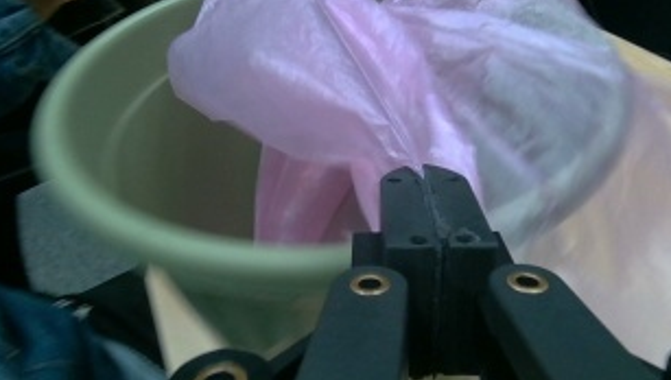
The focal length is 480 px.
Which one is closer up, the spot at (x=18, y=278) or the spot at (x=112, y=51)?
Answer:
The spot at (x=112, y=51).
Which one is closer up, the spot at (x=64, y=322) or the spot at (x=165, y=143)?
Answer:
The spot at (x=165, y=143).
Which one is closer up, the spot at (x=134, y=341) or the spot at (x=46, y=319)?
Answer:
The spot at (x=46, y=319).
Please verify whether the lens is less than 5 inches from the spot at (x=42, y=138).
Answer:
No.
